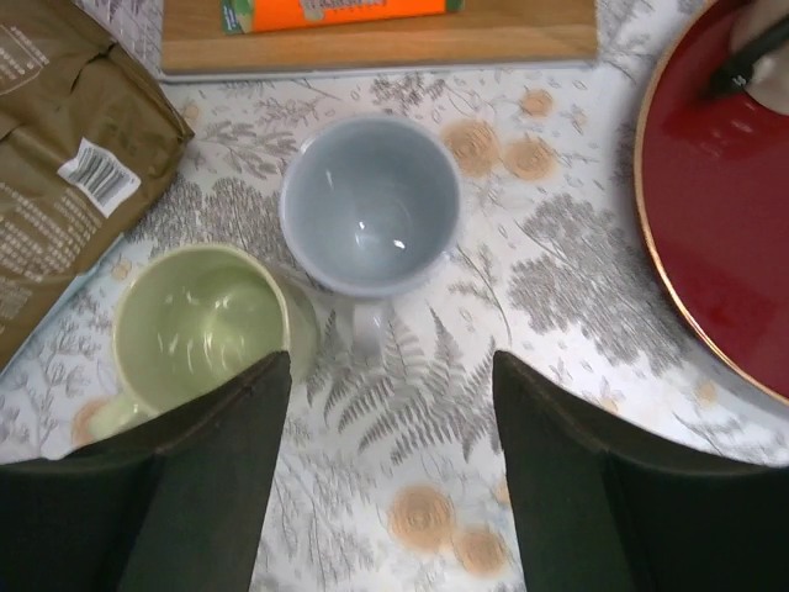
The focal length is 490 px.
how far is the red tray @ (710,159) away from the gripper tips
A rough figure will do. Tell me briefly.
28cm, roughly.
How big is the sideways gap from the hand to the brown bag @ (94,138), and which way? A rough figure will do. Tell me briefly.
Something like 19cm left.
left or right to line up w/ the mug @ (371,188)? Tell me briefly.
The answer is left.
